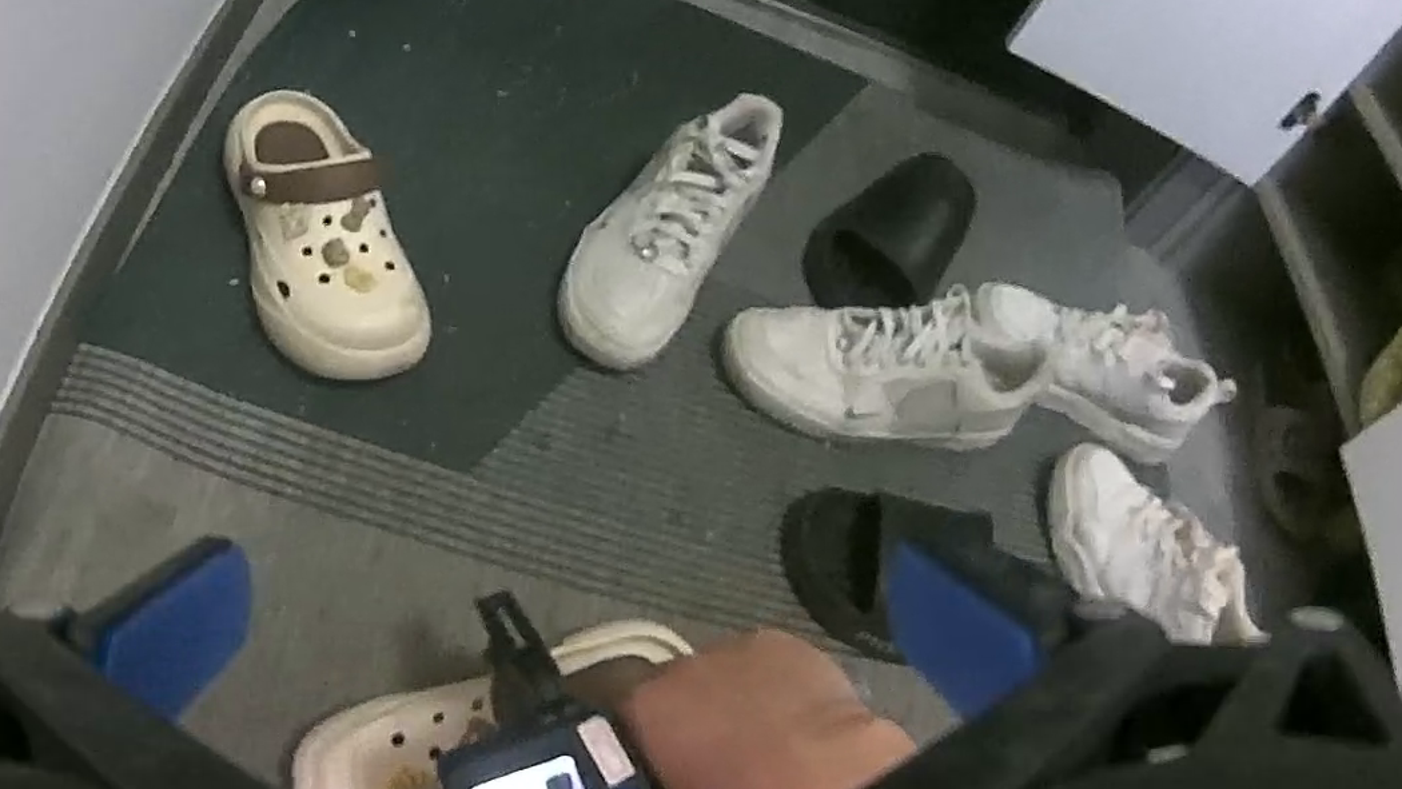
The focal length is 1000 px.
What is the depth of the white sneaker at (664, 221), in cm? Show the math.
Real size: about 9.3 cm
Edges: (619, 194), (720, 254)
Apparent size = sqrt((720 - 619)^2 + (254 - 194)^2) = 117 px
Depth = focal length * real size / apparent size = 1000 * 9.3 / 117 = 79.5 cm
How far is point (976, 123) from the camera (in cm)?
112.1
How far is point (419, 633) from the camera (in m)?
0.60
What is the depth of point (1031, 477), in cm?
83.1
